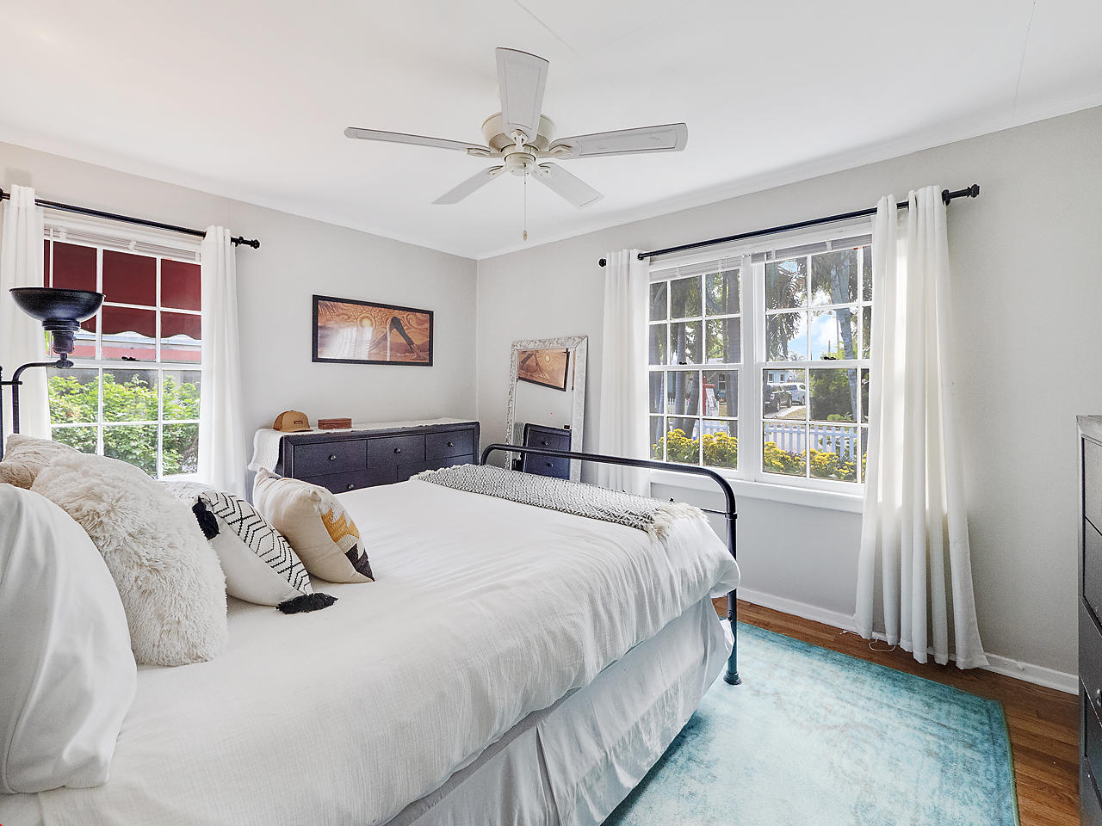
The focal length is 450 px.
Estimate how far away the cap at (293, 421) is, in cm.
273.5
